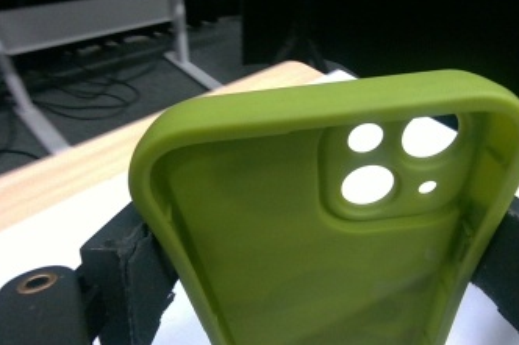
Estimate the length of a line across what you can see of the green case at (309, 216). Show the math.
Physical span ≈ 7.5 cm
Opposite edges: (143, 216), (502, 216)
Span in the image = 502 − 143 = 359 px
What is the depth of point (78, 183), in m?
0.37
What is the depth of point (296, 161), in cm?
7.0
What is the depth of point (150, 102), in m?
1.55
